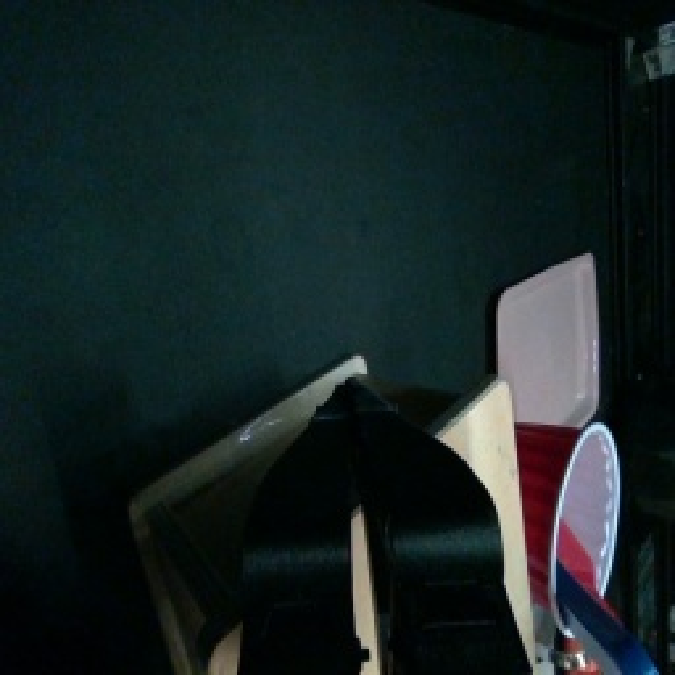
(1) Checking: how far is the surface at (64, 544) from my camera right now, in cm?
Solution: 16.5 cm
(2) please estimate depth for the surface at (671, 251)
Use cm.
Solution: 57.3 cm
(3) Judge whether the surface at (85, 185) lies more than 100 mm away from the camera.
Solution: Yes
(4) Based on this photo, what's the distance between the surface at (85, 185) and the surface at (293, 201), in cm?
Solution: 9.8 cm
